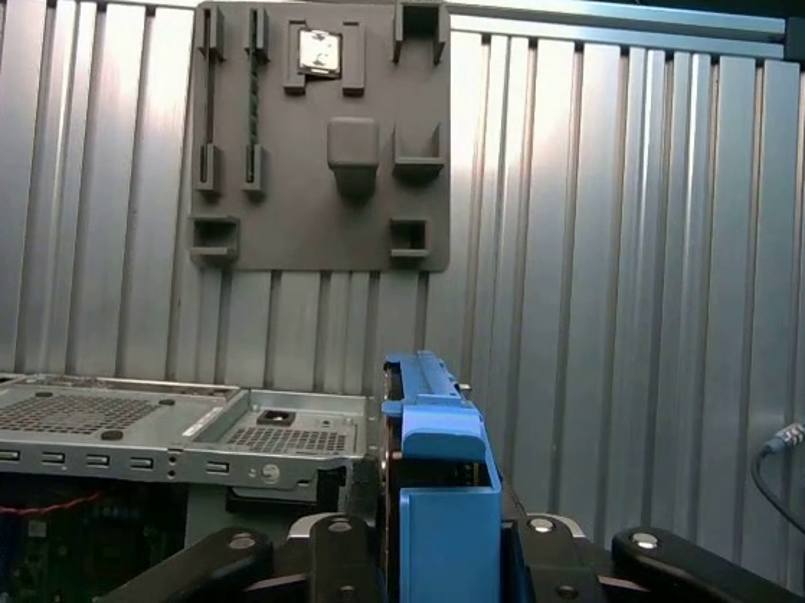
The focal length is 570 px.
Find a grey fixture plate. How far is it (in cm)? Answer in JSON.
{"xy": [313, 177], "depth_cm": 45.9}
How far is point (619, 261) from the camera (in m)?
0.477
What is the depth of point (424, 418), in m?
0.123
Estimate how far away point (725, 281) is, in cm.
48.1
